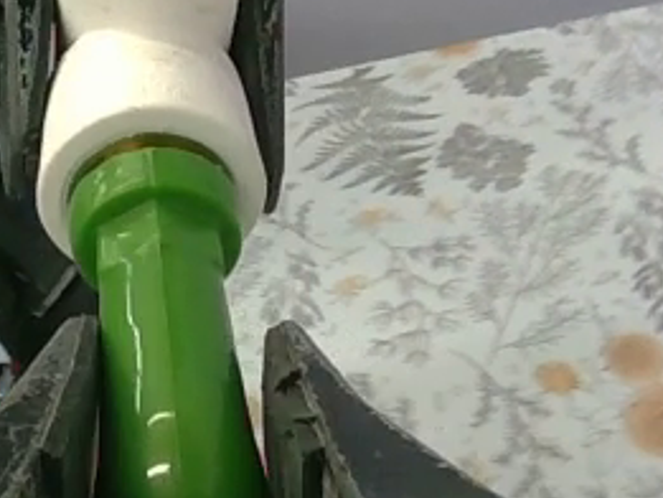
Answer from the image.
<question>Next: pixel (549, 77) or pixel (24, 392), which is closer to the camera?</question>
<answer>That would be pixel (24, 392).</answer>
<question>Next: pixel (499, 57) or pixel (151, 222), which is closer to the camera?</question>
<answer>That would be pixel (151, 222).</answer>
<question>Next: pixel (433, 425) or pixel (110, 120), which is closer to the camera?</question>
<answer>That would be pixel (110, 120).</answer>
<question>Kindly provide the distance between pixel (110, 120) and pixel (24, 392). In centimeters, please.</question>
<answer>Best guess: 5.3 cm.</answer>
